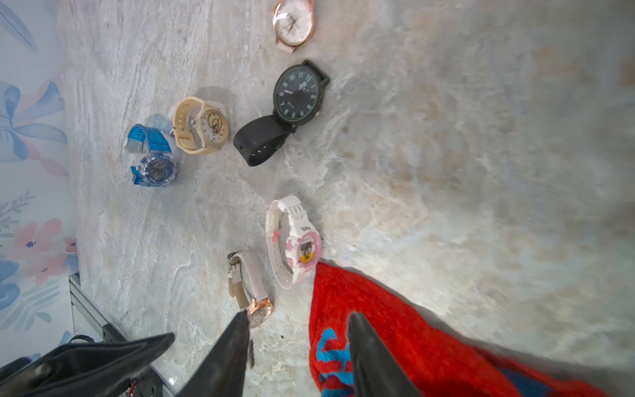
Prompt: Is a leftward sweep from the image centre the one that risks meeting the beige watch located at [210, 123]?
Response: yes

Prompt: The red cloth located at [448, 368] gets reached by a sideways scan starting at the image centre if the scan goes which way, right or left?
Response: right

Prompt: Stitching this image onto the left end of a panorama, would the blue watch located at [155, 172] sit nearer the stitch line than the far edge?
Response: no

